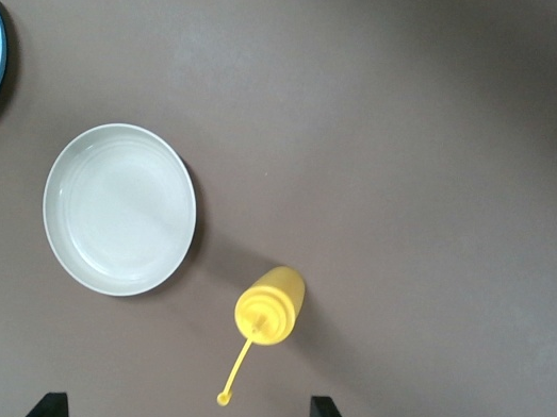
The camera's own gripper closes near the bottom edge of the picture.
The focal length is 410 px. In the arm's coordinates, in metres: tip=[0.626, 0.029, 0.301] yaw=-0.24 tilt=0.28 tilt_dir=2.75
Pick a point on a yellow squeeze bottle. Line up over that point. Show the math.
Yellow squeeze bottle: at (267, 309)
Where the gripper would land: (259, 318)
Error right in the picture ≈ 0.007 m
Error up in the picture ≈ 0.007 m
Picture right, in the arm's axes = (cos(yaw), sin(yaw)) = (cos(-0.24), sin(-0.24)) = (0.971, -0.238)
Picture up, in the arm's axes = (-sin(yaw), cos(yaw)) = (0.238, 0.971)
Move = error right × picture right + error up × picture up = 0.007 × (0.971, -0.238) + 0.007 × (0.238, 0.971) = (0.008, 0.005) m
Goal = tip + move = (0.626, 0.029) + (0.008, 0.005) = (0.634, 0.034) m
Length of the move = √(0.008² + 0.005²) = 0.009 m
Lined up already (within 0.02 m)? 0.009 < 0.02, so yes
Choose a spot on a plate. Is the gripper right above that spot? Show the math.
Plate: at (118, 205)
Where the gripper would land: (259, 318)
Error right in the picture ≈ -0.195 m
Error up in the picture ≈ 0.095 m
Picture right, in the arm's axes = (cos(yaw), sin(yaw)) = (cos(-0.24), sin(-0.24)) = (0.971, -0.238)
Picture up, in the arm's axes = (-sin(yaw), cos(yaw)) = (0.238, 0.971)
Move = error right × picture right + error up × picture up = -0.195 × (0.971, -0.238) + 0.095 × (0.238, 0.971) = (-0.167, 0.139) m
Goal = tip + move = (0.626, 0.029) + (-0.167, 0.139) = (0.459, 0.168) m
Length of the move = √((-0.167)² + 0.139²) = 0.217 m
Lined up (within 0.02 m)? 0.217 ≥ 0.02, so no
